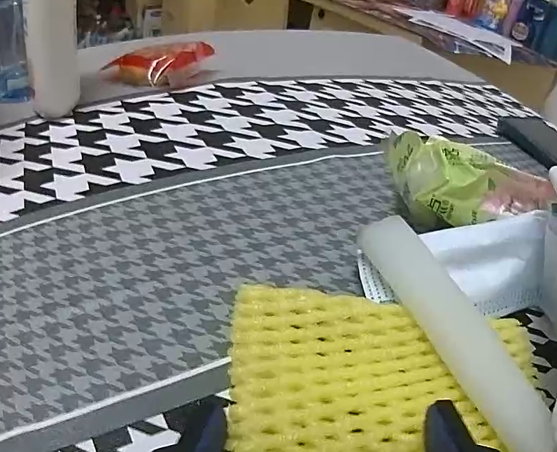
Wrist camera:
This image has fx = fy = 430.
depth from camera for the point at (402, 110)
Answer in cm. 33.6
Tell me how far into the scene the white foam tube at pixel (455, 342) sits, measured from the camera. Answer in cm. 13.0
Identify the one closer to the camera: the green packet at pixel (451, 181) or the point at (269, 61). green packet at pixel (451, 181)
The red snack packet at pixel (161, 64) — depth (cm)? 30.3
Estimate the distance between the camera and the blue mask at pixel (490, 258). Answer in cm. 16.5
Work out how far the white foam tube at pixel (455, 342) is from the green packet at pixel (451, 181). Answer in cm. 8.0
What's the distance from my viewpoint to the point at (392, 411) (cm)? 11.5
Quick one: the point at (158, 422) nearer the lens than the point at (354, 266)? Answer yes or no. Yes.
